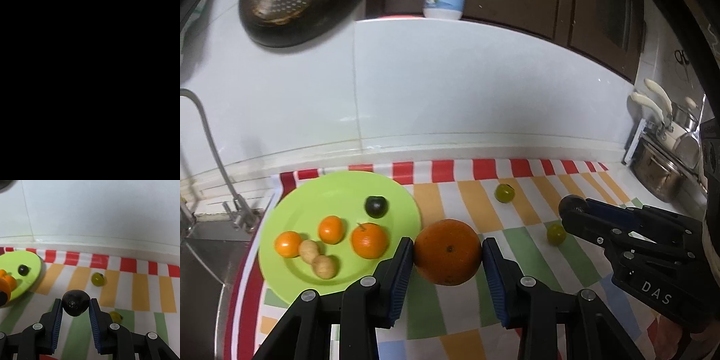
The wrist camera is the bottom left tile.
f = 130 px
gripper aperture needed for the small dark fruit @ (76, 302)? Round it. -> 3 centimetres.
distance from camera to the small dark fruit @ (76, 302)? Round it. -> 11 centimetres.
